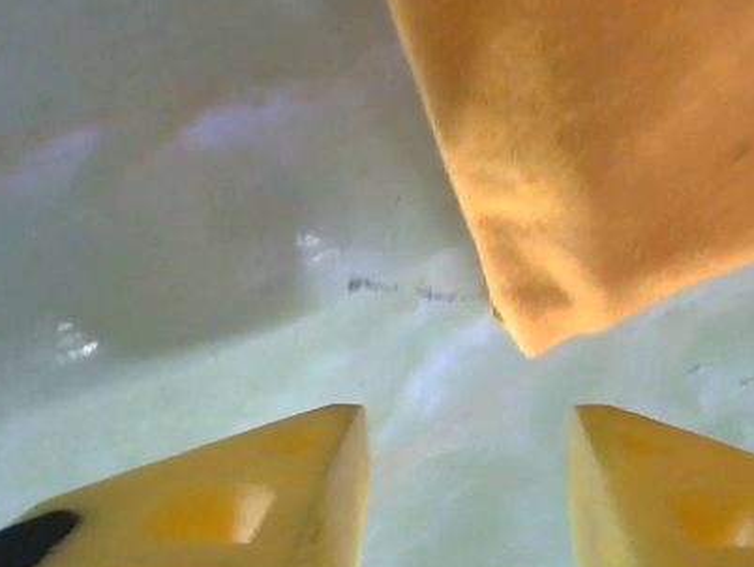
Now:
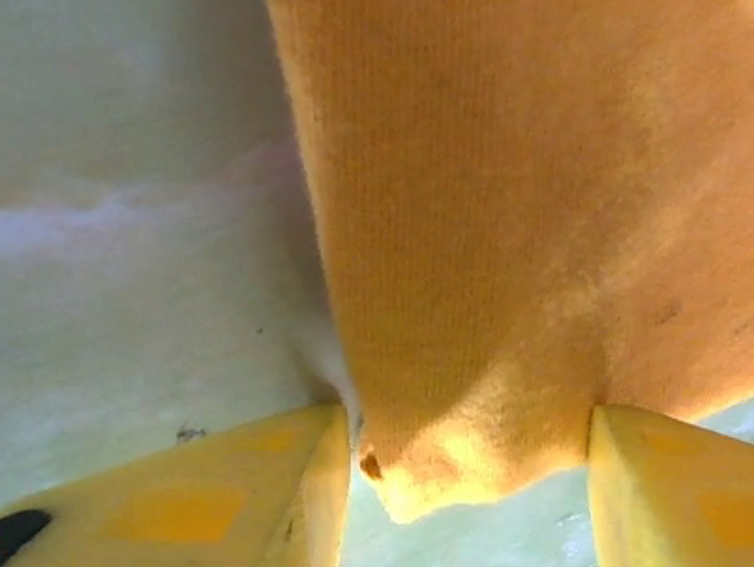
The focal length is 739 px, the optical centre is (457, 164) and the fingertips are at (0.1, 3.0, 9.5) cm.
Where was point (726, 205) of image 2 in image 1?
out of view
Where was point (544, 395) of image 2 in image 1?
[630, 224]
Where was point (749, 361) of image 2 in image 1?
out of view
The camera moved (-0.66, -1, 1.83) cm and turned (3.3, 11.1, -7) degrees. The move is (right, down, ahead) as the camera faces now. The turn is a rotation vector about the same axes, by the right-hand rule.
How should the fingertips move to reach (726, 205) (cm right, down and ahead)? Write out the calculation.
Match in image 1: out of view, so can't triangulate
Estimated depth ≈ 10.4 cm
Right of the camera = (x - centre x) · depth / focal length = (726 - 457) · 10.4 / 739 = 3.8 cm
Down from the camera = (y - centre y) · depth / focal length = (205 - 164) · 10.4 / 739 = 0.6 cm
Offset = (right, down, depth) - fingertips = (3.8, 0.6, 10.4) - (0.1, 3.0, 9.5) = (3.7, -2.4, 0.9) cm
Between the fingers? no
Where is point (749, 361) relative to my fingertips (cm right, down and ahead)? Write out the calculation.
Match in image 1: out of view, so can't triangulate
Estimated depth ≈ 12.2 cm
Right of the camera = (x - centre x) · depth / focal length = (749 - 457) · 12.2 / 739 = 4.8 cm
Down from the camera = (y - centre y) · depth / focal length = (361 - 164) · 12.2 / 739 = 3.3 cm
Offset = (right, down, depth) - fingertips = (4.8, 3.3, 12.2) - (0.1, 3.0, 9.5) = (4.7, 0.3, 2.7) cm
Between the fingers? no
